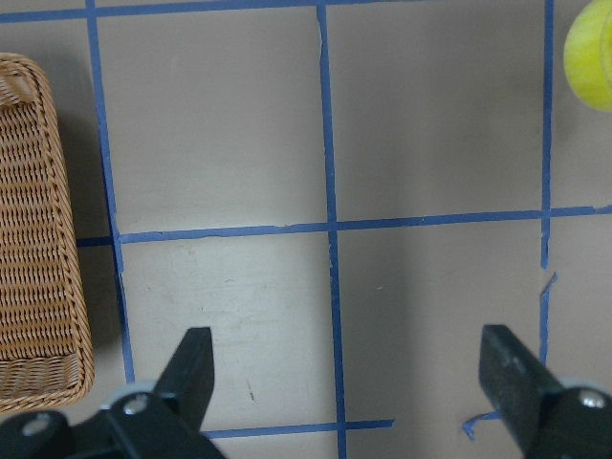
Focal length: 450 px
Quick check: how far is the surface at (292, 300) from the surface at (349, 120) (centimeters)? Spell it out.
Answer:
twenty-one centimetres
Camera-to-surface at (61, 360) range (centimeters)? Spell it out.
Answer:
forty-eight centimetres
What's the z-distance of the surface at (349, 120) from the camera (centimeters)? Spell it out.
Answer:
forty-eight centimetres
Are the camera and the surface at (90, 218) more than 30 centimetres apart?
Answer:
yes
